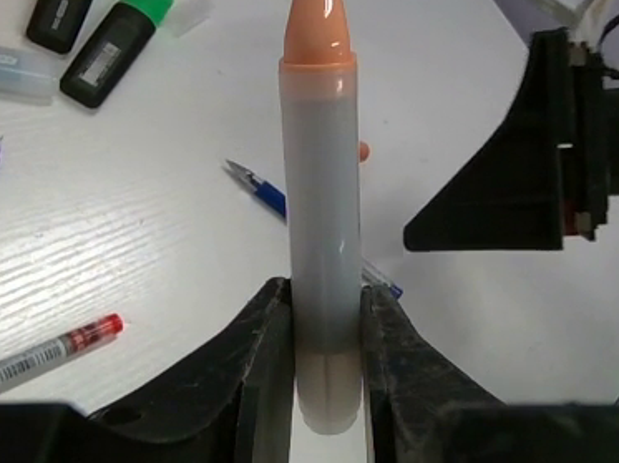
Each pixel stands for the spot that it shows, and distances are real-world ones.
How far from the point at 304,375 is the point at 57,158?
266 mm

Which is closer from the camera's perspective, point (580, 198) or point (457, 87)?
point (580, 198)

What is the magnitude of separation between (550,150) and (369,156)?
0.627 feet

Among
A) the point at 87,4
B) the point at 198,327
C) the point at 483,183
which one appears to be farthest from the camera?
the point at 87,4

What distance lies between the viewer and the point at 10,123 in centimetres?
32.8

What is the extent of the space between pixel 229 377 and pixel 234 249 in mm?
276

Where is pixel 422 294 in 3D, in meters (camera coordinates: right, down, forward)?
(0.076, 0.042, 0.429)

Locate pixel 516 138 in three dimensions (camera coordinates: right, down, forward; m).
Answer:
(0.097, -0.044, 0.298)

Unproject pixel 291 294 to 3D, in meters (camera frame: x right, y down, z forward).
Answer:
(-0.003, 0.012, 0.130)

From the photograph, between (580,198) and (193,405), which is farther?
(580,198)

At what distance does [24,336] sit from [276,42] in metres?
0.279

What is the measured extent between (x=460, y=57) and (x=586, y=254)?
221 mm

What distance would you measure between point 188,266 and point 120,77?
0.117m

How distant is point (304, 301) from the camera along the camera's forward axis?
0.127 metres

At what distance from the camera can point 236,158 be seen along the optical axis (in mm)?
398

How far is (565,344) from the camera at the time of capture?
49.1 cm

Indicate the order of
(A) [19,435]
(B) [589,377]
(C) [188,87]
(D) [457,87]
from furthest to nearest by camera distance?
(D) [457,87]
(B) [589,377]
(C) [188,87]
(A) [19,435]

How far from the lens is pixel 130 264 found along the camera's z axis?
326 millimetres

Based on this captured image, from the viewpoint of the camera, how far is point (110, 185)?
34.2 cm

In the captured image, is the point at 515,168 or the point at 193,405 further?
the point at 515,168

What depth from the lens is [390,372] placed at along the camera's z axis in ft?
0.294

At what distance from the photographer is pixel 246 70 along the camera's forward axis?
17.33 inches

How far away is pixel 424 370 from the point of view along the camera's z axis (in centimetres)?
9.0
